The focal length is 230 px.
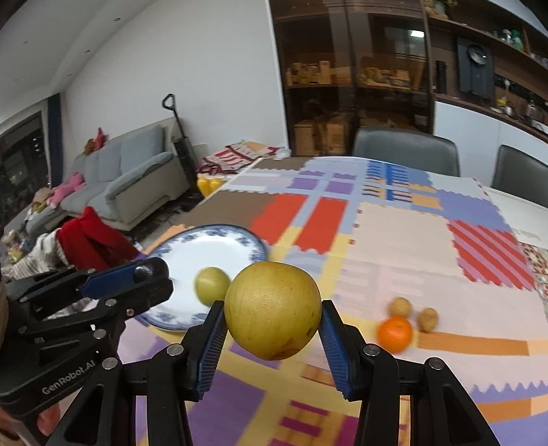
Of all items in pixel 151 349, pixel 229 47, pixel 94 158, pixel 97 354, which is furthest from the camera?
pixel 94 158

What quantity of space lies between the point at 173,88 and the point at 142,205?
3.673ft

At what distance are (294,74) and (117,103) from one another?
7.549 ft

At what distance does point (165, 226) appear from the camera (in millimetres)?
1941

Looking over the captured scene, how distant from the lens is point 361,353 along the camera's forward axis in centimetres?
6.8

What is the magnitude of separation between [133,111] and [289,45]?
1.96 metres

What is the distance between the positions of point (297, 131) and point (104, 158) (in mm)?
2610

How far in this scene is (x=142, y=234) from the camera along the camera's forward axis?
73.74 inches

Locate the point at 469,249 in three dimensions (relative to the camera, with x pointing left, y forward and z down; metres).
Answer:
(-0.341, 0.295, 0.036)

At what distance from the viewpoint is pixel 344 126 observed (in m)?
1.26

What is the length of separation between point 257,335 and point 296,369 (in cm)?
14.5

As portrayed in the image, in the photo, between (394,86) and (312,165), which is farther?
(394,86)

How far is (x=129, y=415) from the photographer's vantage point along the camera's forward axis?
1.71 inches

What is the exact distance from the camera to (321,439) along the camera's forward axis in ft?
0.43

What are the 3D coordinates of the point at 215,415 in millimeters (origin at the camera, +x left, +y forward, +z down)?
(57, 159, 181)

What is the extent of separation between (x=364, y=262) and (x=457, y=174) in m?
0.58

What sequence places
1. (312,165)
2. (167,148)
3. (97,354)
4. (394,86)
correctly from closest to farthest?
(97,354) → (312,165) → (394,86) → (167,148)

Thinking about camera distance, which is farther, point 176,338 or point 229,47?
point 229,47

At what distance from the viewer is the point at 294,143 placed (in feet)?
4.59

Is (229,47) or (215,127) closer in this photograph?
(229,47)

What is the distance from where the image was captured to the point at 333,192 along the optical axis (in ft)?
1.65

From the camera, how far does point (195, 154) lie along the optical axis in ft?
6.40

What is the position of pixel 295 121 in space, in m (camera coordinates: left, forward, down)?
(-0.135, 1.339, -0.630)
